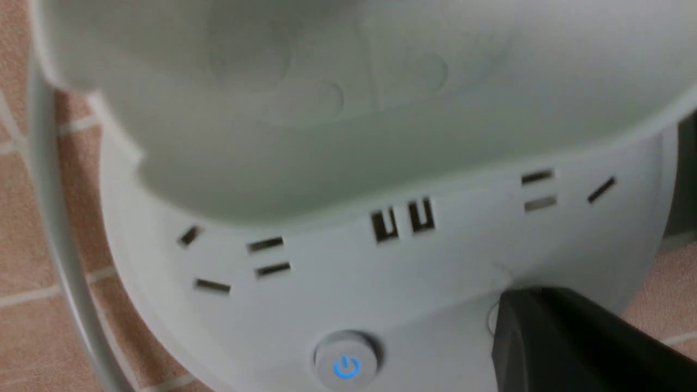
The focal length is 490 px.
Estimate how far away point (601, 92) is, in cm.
6.6
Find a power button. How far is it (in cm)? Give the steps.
Pixel: (344, 353)
Edges: (314, 361), (377, 361)
Apparent size = 377 - 314 = 63 px
Actual size ≈ 1.6 cm
Depth = focal length · actual size / apparent size = 490 · 1.6 / 63 = 12.4 cm
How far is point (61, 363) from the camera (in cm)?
14.9
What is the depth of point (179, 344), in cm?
12.1
